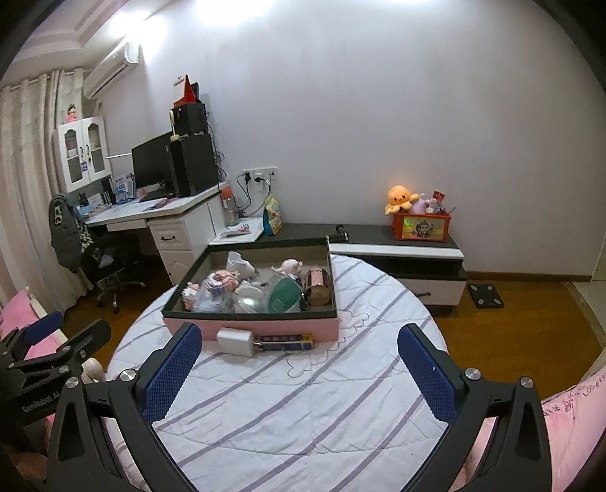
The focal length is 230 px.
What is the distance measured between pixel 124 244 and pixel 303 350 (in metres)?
1.920

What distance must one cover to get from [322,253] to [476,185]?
1.330 metres

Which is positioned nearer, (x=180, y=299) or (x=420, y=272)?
(x=180, y=299)

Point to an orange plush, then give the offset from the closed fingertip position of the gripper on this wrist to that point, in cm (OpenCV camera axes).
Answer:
(402, 197), offset (56.3, -37.5, 102.5)

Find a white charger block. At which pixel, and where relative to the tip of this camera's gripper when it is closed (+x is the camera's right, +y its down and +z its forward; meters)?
[236,341], offset (-0.088, 0.078, 0.174)

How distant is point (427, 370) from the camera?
0.076 metres

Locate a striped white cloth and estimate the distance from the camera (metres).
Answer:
(303, 409), 0.235 metres

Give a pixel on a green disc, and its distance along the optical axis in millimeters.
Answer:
[284, 297], 370 millimeters

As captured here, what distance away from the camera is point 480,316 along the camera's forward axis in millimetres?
1113

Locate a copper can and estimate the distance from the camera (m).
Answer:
(317, 286), 0.374 m

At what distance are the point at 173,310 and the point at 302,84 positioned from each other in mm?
1368

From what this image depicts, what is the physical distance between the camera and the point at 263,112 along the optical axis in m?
1.233

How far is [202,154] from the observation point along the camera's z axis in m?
1.268

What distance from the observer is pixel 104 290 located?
60.90 inches

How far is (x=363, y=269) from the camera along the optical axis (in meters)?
0.472

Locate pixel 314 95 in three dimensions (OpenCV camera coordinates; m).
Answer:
(0.095, -0.960, 1.125)

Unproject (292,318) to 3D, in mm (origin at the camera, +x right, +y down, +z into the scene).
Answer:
(-8, 79, 311)

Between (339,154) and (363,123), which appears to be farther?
(339,154)

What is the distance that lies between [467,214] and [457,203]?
114 mm

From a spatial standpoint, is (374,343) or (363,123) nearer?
(374,343)

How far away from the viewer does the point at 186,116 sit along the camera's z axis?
106.7cm

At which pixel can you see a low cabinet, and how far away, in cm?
[394,250], 113.3 cm

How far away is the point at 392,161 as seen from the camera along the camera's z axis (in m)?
1.217
